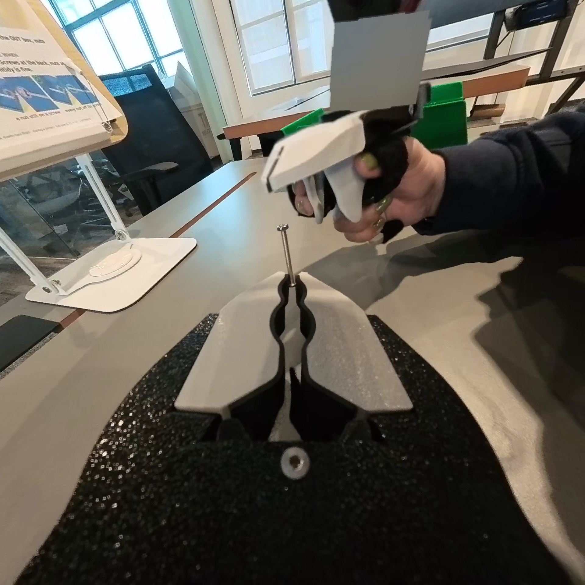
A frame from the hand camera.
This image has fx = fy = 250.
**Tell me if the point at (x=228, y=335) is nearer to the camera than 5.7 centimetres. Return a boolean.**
False

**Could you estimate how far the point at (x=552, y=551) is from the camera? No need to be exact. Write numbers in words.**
Ten centimetres

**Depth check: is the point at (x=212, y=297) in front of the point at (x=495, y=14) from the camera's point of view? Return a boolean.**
True

